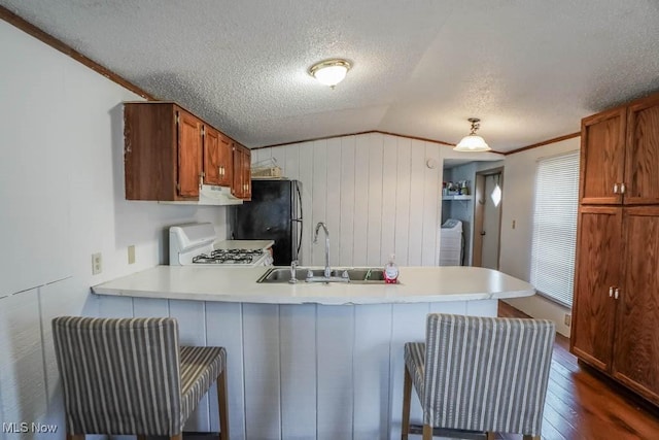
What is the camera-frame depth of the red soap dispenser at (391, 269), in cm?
183.3
